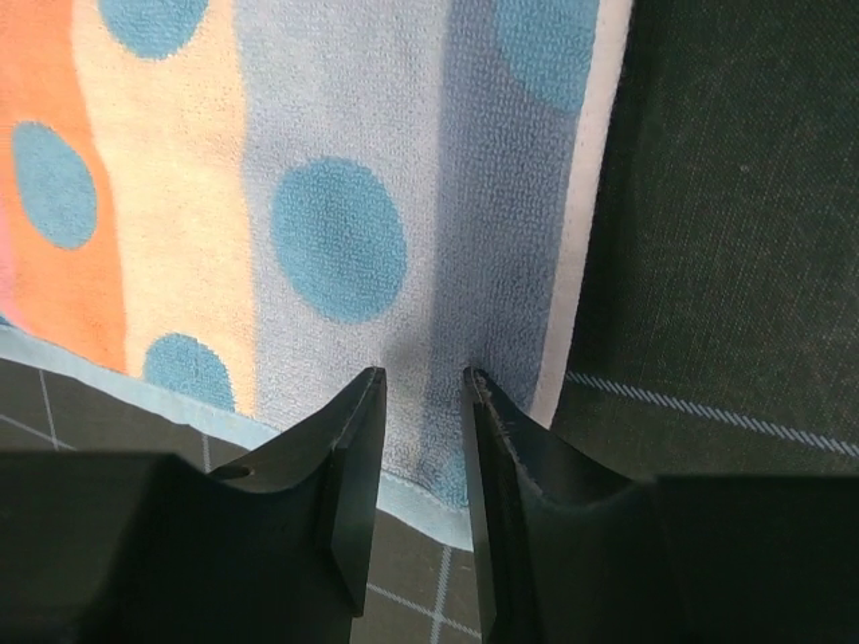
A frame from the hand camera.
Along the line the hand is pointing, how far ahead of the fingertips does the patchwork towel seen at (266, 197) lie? 4.4 centimeters along the approach axis.
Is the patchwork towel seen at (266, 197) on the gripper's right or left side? Pretty sure it's left.
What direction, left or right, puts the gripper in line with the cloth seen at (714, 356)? Confirmed: right.
